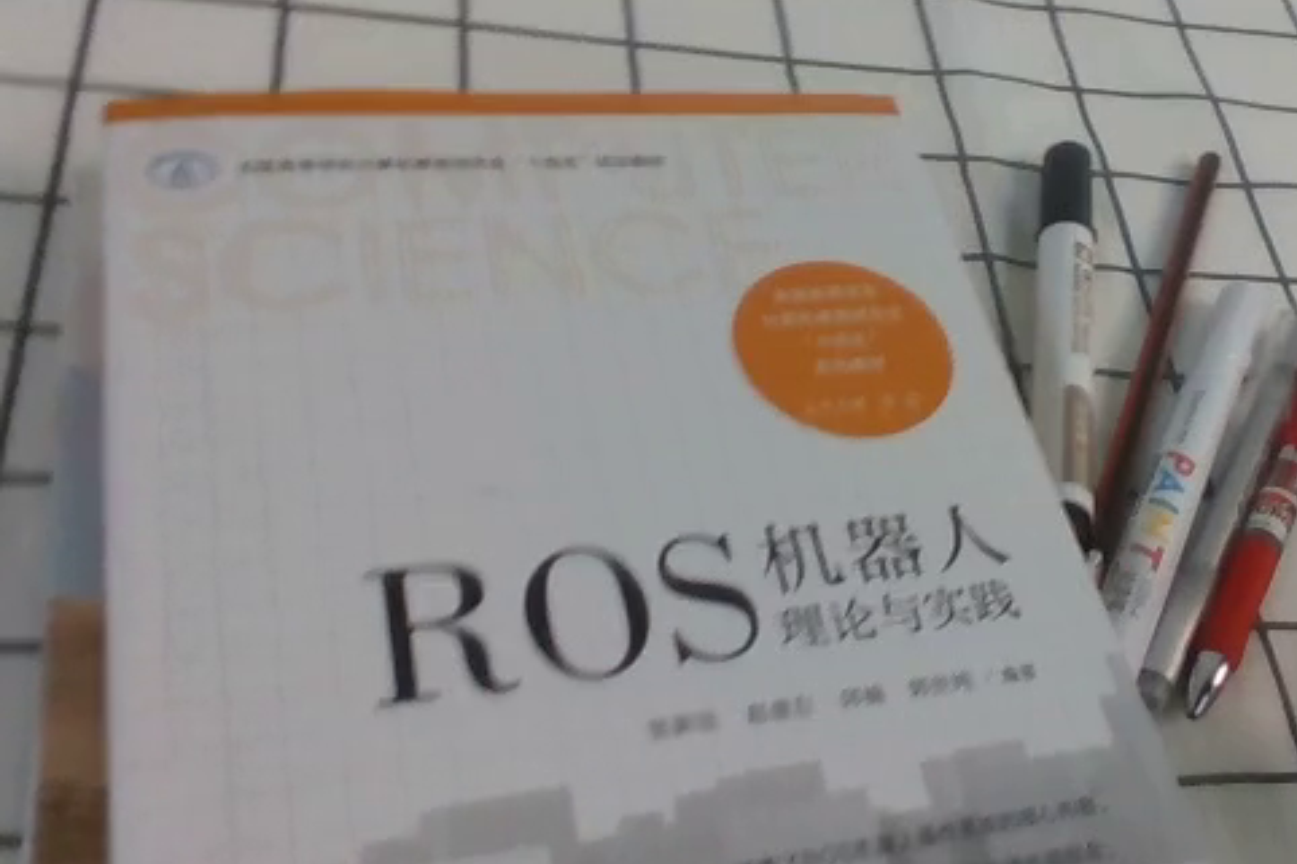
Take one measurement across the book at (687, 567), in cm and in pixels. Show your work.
Real size ≈ 18.6 cm
Edges: (108, 567), (1085, 567)
Size in the image = 1085 - 108 = 977 px
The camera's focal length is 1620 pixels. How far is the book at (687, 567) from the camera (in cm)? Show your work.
Distance from the camera = focal length · real size / size in the image = 1620 · 18.6 / 977 = 30.8 cm
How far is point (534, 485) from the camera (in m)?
0.319
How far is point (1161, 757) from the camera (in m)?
0.315
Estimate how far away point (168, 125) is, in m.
0.352
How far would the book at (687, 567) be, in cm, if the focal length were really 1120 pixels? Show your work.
Distance from the camera = focal length · real size / size in the image = 1120 · 18.6 / 977 = 21.3 cm
